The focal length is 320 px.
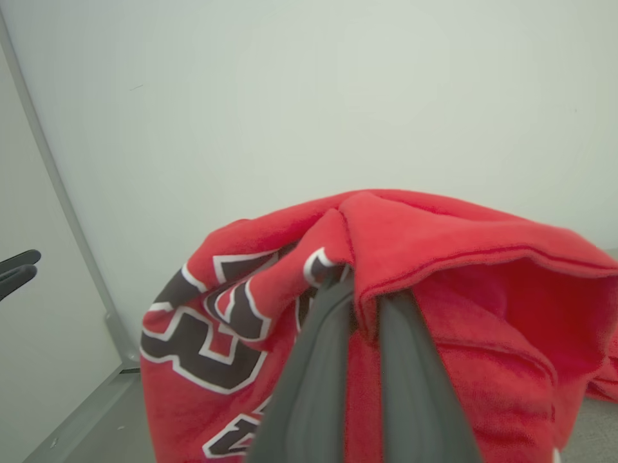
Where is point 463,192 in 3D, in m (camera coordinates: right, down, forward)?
(0.379, -0.097, 0.750)

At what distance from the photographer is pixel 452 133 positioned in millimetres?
722

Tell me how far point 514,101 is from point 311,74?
0.461 m

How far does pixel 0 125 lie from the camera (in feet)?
2.995

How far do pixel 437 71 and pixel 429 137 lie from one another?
5.47 inches

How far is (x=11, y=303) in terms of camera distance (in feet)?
2.797

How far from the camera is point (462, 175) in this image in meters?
0.741

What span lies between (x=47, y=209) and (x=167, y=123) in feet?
1.517

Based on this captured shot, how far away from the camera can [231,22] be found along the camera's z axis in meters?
0.771

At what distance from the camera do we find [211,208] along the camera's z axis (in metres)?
0.911

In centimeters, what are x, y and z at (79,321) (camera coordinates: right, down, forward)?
(-68.8, 27.5, 101.7)

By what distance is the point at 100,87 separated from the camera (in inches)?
34.98

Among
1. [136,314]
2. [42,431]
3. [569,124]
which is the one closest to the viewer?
[569,124]

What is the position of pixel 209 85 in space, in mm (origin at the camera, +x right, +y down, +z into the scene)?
(-234, -348, 823)

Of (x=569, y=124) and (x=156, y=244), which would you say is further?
(x=156, y=244)

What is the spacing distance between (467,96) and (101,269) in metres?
1.131

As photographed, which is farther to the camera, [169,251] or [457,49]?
[169,251]

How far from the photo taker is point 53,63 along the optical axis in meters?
0.904

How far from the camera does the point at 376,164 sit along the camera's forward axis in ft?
2.561

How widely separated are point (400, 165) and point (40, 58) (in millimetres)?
965

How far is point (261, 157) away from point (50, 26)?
61.8cm

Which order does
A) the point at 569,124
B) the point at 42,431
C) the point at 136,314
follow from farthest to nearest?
1. the point at 136,314
2. the point at 42,431
3. the point at 569,124
